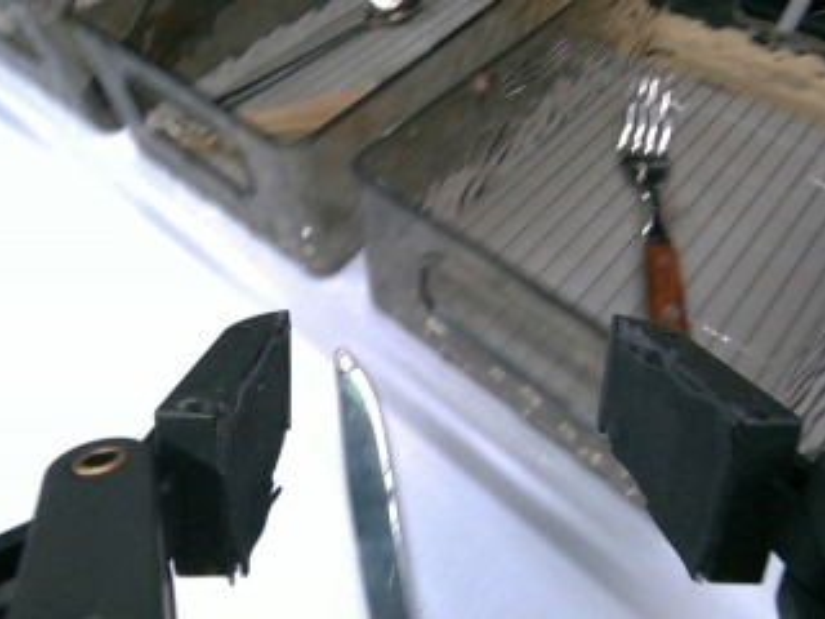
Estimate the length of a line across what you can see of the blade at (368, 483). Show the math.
True size ≈ 1.6 cm
Edge pixels: (348, 486), (394, 480)
Size in the image = √((394 - 348)² + (486 - 480)²) = 46 px
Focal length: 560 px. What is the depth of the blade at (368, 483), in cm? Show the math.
Distance = focal length · true size / size in the image = 560 · 1.6 / 46 = 19.5 cm
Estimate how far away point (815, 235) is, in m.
0.25
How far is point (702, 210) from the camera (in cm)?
26.4
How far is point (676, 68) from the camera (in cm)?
32.4
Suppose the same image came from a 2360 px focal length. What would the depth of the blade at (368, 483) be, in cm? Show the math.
Distance = focal length · true size / size in the image = 2360 · 1.6 / 46 = 82.1 cm
